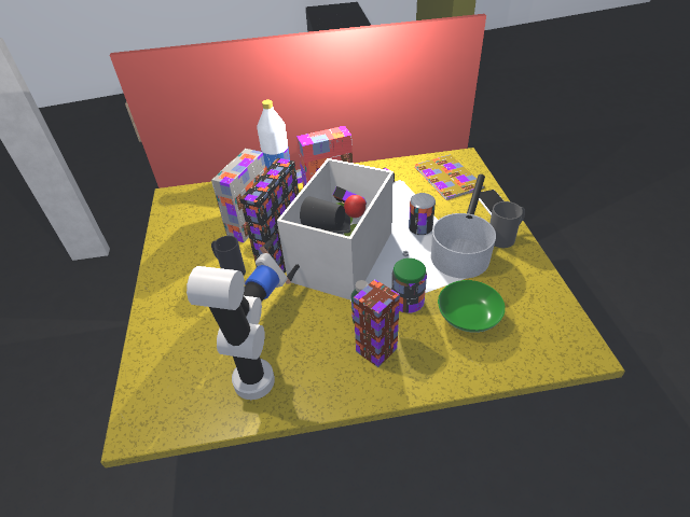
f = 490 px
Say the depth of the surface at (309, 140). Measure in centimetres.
153 centimeters.
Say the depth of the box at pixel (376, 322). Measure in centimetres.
105 centimeters.
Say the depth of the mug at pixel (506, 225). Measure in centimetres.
138 centimeters.
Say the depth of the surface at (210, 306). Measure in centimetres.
87 centimeters.
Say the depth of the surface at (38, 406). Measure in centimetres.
209 centimeters.
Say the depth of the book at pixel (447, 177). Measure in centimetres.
168 centimeters.
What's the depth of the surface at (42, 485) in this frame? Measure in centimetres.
185 centimeters.
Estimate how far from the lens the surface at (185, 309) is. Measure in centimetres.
132 centimeters.
